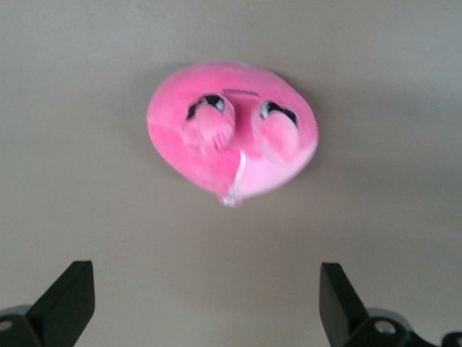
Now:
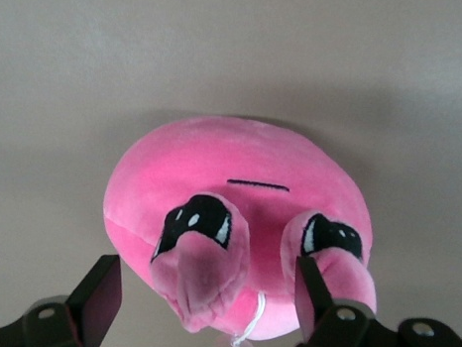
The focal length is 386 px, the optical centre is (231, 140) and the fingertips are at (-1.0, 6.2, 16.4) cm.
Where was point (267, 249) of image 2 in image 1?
[244, 127]
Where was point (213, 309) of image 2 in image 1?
[216, 142]
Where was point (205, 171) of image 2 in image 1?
[210, 85]
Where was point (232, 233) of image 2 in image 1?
[225, 108]
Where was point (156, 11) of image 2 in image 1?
out of view
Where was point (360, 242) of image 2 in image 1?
[295, 117]
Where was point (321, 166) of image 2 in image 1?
[280, 85]
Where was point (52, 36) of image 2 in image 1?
[104, 13]
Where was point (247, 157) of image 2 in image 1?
[234, 78]
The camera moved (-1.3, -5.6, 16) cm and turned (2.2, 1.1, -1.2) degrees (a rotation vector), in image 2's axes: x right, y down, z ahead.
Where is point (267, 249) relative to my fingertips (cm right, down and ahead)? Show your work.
Match in image 1: (244, 127)
Lens distortion: small
Without the rotation = (244, 127) rotated by (-2.2, -1.1, 1.2) degrees = (237, 142)
Shift in y = 142 − 249 = -107 px
Pixels from centre = 142 − 140 = 2 px
Depth = (focal length × move down − pixels from centre × move ahead) ÷ shift = (386 × (-5.6) − 2 × 16) ÷ (-107) = (-2161.6 − 32) ÷ (-107) = -2193.6 ÷ (-107) = 20.5 cm
Right of the camera = (x − centre x) × depth ÷ focal length = (267 − 231) × 20.5 ÷ 386 = 1.9 cm
Down from the camera = (y − centre y) × depth ÷ focal length = (249 − 140) × 20.5 ÷ 386 = 5.8 cm
From the fingertips = (right, down, depth) − fingertips = (1.9, 5.8, 20.5) − (-1.0, 6.2, 16.4) = (2.9, -0.4, 4.1) cm
Between the fingers? no
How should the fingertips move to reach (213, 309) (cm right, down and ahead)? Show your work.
Match in image 1: (216, 142)
Lens distortion: small
Without the rotation = (216, 142) rotated by (-2.2, -1.1, 1.2) degrees = (208, 156)
Shift in y = 156 − 309 = -153 px
Pixels from centre = 156 − 140 = 16 px
Depth = (focal length × move down − pixels from centre × move ahead) ÷ shift = (386 × (-5.6) − 16 × 16) ÷ (-153) = (-2161.6 − 256) ÷ (-153) = -2417.6 ÷ (-153) = 15.8 cm
Right of the camera = (x − centre x) × depth ÷ focal length = (213 − 231) × 15.8 ÷ 386 = -0.7 cm
Down from the camera = (y − centre y) × depth ÷ focal length = (309 − 140) × 15.8 ÷ 386 = 6.9 cm
From the fingertips = (right, down, depth) − fingertips = (-0.7, 6.9, 15.8) − (-1.0, 6.2, 16.4) = (0.3, 0.7, -0.6) cm
Between the fingers? yes
